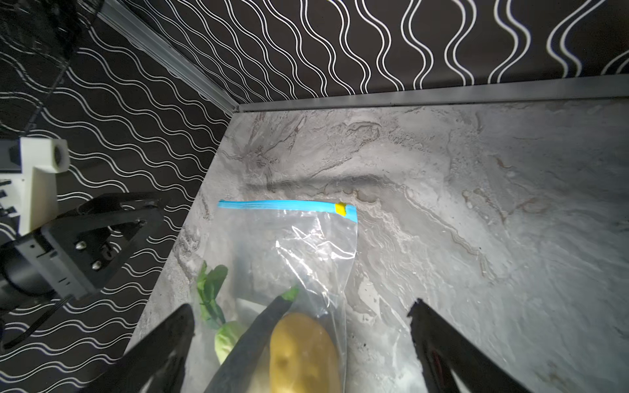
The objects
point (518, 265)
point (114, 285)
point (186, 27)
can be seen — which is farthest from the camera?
point (114, 285)

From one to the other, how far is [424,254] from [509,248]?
0.065 meters

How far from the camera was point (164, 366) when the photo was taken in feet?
0.246

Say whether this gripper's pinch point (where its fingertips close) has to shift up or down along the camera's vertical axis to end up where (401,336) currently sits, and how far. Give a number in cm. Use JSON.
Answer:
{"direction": "down", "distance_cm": 7.9}

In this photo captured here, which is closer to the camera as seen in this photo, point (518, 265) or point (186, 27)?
point (518, 265)

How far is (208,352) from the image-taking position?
0.343m

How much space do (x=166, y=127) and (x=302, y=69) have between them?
36.7 cm

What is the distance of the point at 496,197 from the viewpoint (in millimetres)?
201

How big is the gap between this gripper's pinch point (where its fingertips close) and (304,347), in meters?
0.145

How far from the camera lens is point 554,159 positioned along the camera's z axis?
0.186 m

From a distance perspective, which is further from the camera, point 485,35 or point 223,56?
point 223,56

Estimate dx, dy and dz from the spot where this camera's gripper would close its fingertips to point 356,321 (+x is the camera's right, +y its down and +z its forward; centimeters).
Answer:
(5.8, 8.1, 14.0)

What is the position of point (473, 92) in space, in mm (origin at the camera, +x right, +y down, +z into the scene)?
(200, -107, 257)

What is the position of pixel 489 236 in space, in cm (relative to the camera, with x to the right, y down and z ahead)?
(16.5, 3.8, 19.4)

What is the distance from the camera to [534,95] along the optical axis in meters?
0.219

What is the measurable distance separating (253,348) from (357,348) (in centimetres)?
10.8

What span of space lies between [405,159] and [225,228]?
0.335m

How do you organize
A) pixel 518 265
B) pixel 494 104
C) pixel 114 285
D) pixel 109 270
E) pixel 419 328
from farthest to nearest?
pixel 114 285
pixel 494 104
pixel 109 270
pixel 518 265
pixel 419 328

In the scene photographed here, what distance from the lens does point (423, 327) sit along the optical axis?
9.0cm

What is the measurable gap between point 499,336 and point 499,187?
11.6 centimetres

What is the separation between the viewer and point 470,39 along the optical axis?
0.228 metres

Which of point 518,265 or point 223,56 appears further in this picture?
point 223,56

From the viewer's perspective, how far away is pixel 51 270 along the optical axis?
18.8 cm

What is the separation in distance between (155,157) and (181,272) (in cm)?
26.2

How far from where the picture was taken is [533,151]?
0.196 metres

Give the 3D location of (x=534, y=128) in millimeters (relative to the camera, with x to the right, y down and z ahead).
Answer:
(212, -53, 201)

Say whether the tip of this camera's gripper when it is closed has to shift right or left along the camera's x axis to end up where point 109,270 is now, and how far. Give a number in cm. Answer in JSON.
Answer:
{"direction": "left", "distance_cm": 17.6}
